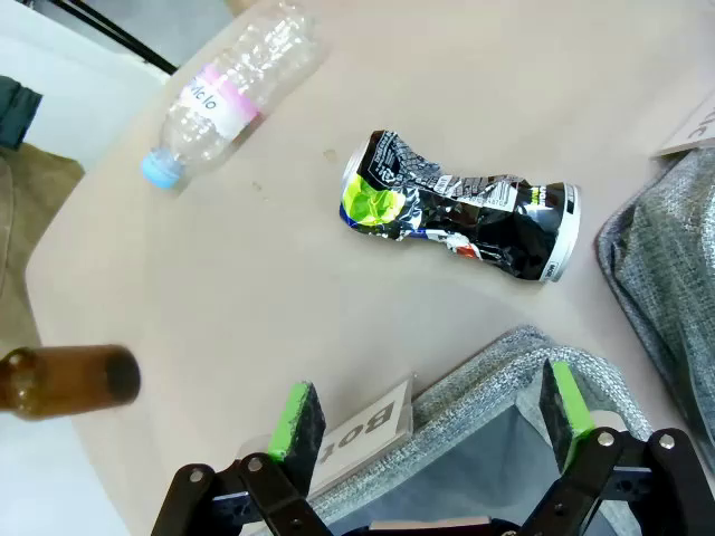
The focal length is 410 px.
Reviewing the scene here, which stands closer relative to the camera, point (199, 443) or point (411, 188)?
point (411, 188)

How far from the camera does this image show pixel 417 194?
21.2 cm

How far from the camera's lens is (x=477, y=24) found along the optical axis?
0.826ft

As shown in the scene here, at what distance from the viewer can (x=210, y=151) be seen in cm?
27.9

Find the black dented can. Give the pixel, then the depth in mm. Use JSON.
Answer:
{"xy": [458, 207], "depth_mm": 200}

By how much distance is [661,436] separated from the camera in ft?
0.257

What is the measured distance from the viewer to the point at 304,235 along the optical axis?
0.884ft

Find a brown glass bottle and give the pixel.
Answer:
(67,381)

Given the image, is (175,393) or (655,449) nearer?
(655,449)

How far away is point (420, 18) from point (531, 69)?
0.306 feet

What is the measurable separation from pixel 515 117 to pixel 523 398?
6.90 inches

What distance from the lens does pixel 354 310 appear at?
10.04 inches

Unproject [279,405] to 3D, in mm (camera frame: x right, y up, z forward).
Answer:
(-53, -90, 262)

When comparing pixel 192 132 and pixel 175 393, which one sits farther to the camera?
pixel 175 393

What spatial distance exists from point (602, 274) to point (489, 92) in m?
0.140

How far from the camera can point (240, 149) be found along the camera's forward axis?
11.46 inches

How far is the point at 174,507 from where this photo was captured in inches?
3.04

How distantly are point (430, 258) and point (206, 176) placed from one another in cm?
18.4

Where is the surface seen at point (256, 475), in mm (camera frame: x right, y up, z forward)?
(-25, -50, 90)
